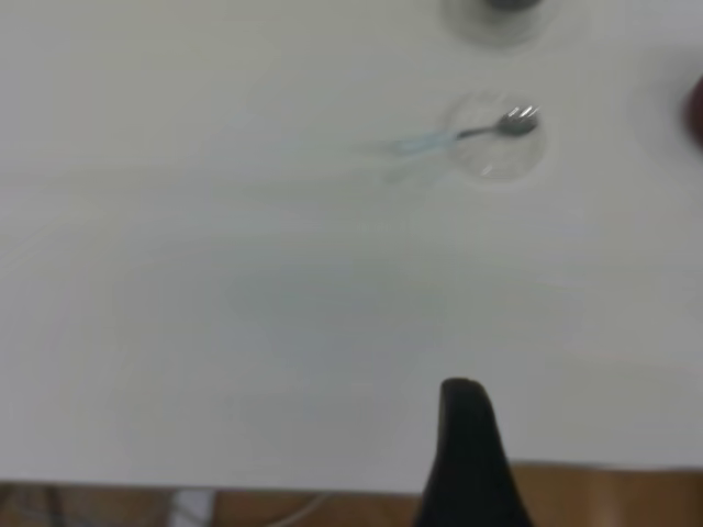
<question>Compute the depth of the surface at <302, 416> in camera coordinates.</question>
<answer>0.471m</answer>
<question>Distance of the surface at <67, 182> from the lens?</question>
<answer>0.541m</answer>
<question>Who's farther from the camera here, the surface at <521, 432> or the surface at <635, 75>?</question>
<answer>The surface at <635, 75></answer>
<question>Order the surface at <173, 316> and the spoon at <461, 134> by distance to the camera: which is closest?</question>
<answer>The surface at <173, 316></answer>
